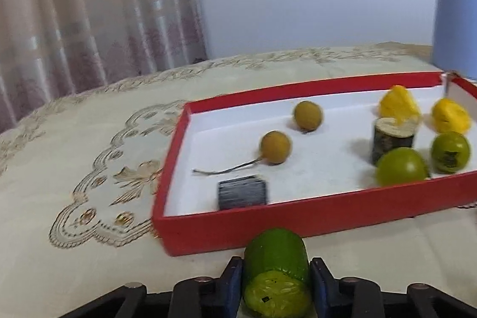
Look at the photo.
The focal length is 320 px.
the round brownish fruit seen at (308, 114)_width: 2.8 cm
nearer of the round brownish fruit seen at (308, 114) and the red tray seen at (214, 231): the red tray
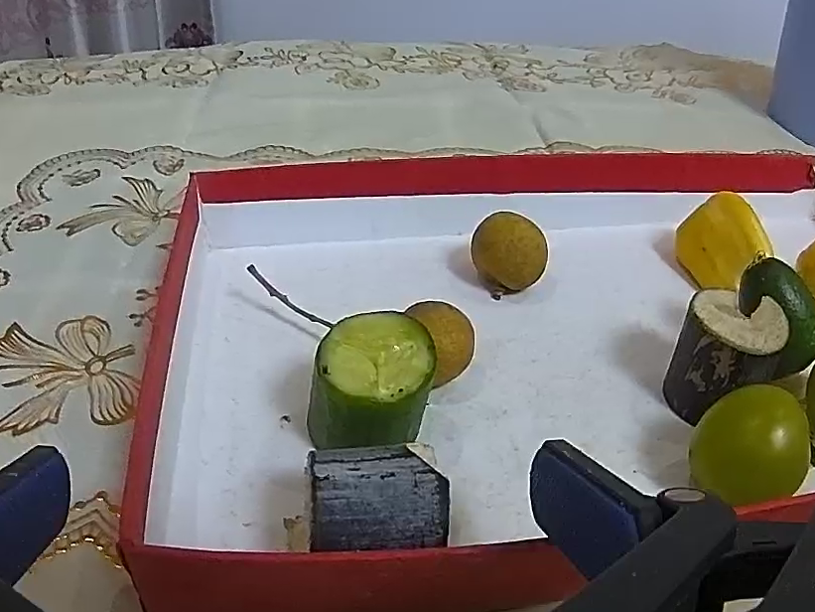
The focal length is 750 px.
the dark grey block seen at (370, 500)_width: 2.9 cm
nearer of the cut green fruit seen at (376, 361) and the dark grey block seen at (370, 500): the dark grey block
